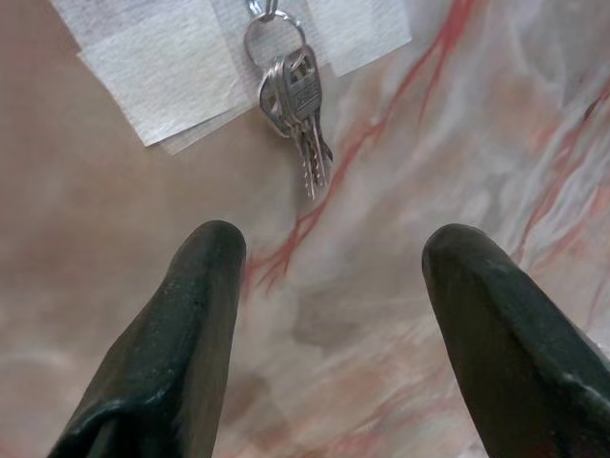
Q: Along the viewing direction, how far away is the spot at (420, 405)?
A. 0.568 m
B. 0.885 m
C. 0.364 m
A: C
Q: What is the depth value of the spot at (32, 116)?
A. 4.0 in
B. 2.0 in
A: A
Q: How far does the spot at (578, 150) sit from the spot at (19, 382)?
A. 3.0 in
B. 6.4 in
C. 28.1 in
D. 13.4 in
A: D
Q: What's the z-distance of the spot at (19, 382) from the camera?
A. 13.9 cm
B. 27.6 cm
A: A
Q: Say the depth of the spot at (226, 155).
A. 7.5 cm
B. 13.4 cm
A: B
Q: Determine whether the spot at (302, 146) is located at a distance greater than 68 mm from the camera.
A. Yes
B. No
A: A
